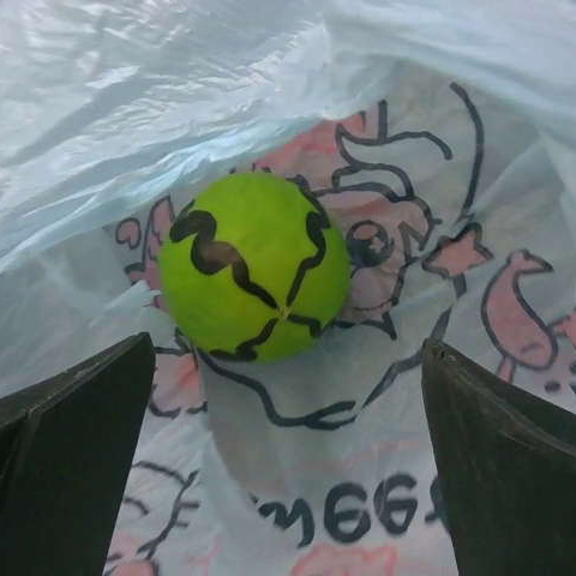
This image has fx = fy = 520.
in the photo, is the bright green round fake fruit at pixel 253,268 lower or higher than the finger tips Higher
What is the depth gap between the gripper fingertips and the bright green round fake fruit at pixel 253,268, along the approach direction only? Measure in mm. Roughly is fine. 46 mm
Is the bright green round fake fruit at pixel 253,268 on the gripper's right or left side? Left
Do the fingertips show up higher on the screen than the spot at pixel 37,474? Yes
